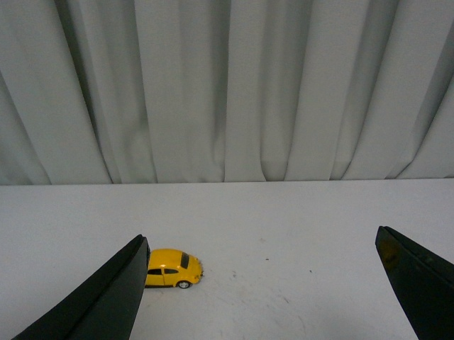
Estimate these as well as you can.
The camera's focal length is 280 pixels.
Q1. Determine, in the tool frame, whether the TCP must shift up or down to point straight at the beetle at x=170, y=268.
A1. Down.

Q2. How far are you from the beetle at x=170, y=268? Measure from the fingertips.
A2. 25.9 centimetres.

